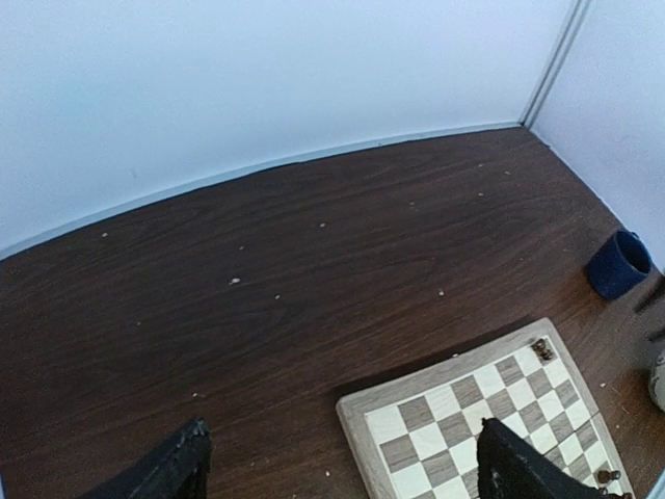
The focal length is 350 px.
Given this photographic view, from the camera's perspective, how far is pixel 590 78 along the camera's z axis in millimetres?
585

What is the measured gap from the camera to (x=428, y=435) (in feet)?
0.980

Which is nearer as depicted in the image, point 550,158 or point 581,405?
point 581,405

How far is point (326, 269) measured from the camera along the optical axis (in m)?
0.426

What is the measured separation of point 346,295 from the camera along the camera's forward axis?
1.340 feet

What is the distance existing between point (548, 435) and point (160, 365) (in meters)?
0.424

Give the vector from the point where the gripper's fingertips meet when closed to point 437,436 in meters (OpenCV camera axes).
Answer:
(0.091, 0.115, 0.205)

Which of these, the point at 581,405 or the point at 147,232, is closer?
the point at 581,405

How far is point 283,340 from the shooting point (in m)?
0.365

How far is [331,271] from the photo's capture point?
42.5 centimetres

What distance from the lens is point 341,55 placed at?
45.3 cm

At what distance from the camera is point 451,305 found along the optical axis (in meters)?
0.417

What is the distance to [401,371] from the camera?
0.360m

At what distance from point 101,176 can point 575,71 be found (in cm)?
96.9

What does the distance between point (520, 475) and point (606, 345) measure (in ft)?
1.614

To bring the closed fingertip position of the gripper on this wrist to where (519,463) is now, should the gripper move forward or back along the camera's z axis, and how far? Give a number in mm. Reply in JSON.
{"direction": "back", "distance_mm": 26}

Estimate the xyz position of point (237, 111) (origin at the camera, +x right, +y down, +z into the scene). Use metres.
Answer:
(-0.148, -0.210, 0.451)

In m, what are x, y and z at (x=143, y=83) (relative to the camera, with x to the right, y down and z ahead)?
(-0.246, -0.219, 0.349)

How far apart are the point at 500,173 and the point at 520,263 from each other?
21.5cm

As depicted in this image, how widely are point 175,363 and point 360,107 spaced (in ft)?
1.540

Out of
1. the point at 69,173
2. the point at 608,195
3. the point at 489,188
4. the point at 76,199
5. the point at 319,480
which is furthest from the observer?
the point at 608,195

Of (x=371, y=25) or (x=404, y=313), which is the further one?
(x=371, y=25)

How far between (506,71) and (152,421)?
84.6 centimetres

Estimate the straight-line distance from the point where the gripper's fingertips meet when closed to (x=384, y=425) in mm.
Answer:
235

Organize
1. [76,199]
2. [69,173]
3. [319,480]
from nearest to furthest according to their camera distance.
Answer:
[319,480]
[69,173]
[76,199]

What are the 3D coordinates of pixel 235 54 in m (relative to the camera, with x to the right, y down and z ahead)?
(-0.137, -0.264, 0.383)

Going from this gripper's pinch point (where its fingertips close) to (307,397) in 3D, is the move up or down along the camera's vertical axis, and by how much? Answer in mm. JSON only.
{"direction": "down", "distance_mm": 85}
